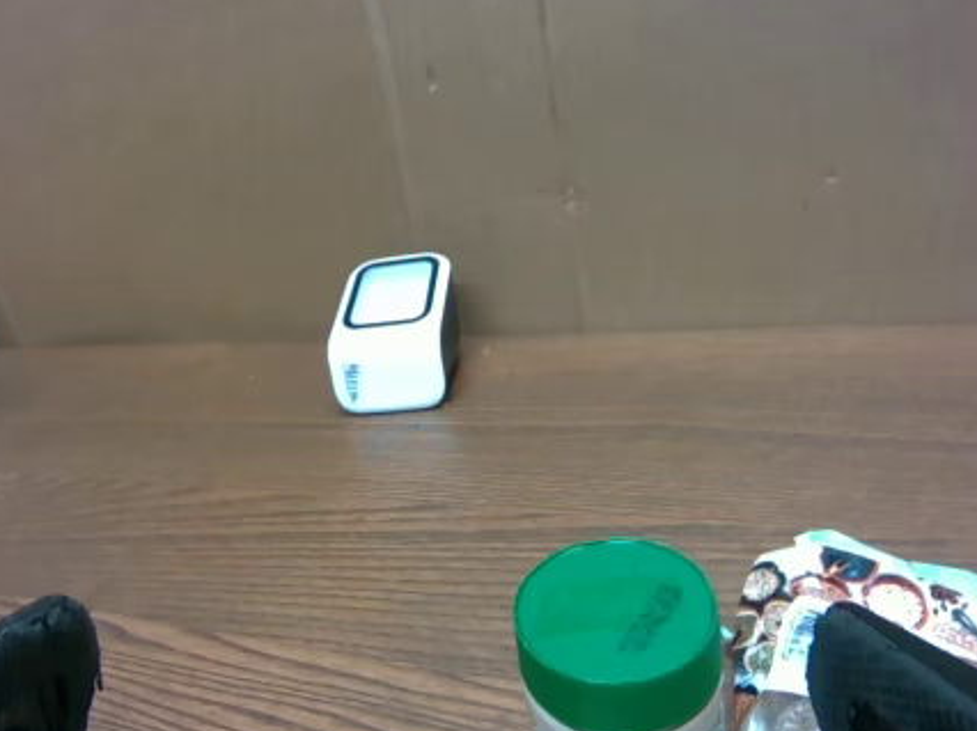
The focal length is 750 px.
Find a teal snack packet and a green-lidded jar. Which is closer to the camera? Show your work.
Teal snack packet: at (971, 619), depth ~ 24.6 cm
Green-lidded jar: at (622, 656), depth ~ 21.9 cm
Compare the depths: 21.9 < 24.6
Answer: green-lidded jar
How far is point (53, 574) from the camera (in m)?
0.460
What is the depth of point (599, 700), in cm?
21.4
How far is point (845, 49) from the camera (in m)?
0.482
